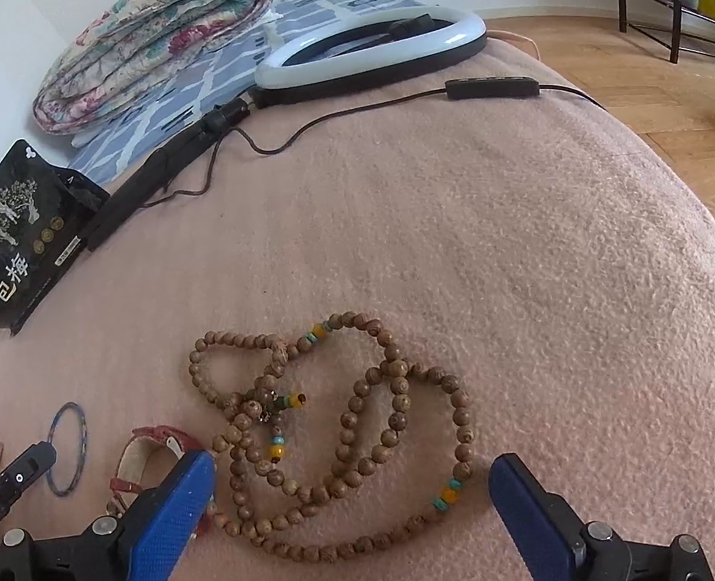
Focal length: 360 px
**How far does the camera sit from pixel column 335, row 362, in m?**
0.150 m

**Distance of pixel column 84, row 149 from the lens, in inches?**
30.5 in

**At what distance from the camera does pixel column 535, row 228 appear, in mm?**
155 mm

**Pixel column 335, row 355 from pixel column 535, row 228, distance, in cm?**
10.9 cm

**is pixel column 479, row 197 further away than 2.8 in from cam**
Yes

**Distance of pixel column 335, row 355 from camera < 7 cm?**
No

